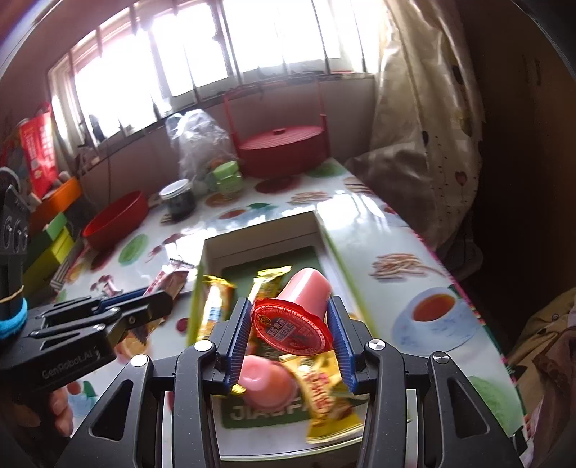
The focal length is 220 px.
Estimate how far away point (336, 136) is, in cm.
64.8
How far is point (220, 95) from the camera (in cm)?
53.6
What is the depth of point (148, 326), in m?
0.128
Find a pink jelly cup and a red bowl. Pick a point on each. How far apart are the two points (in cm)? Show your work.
Pink jelly cup: at (288, 322), depth ≈ 10.3 cm
Red bowl: at (125, 215), depth ≈ 41.8 cm
Difference across the image ≈ 39.8 cm
Depth difference = 41.8 - 10.3 = 31.5 cm
Straight-line distance = √(difference across the image² + depth difference²) = √(39.8² + 31.5²) = 50.8 cm
